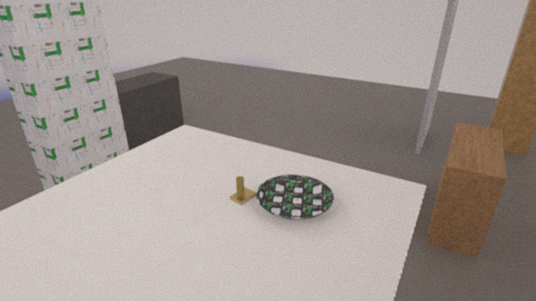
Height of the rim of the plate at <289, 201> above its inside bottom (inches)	0.9
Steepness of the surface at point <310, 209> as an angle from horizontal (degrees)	1
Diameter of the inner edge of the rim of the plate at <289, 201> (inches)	7.9
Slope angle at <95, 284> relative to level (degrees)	0
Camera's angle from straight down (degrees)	64
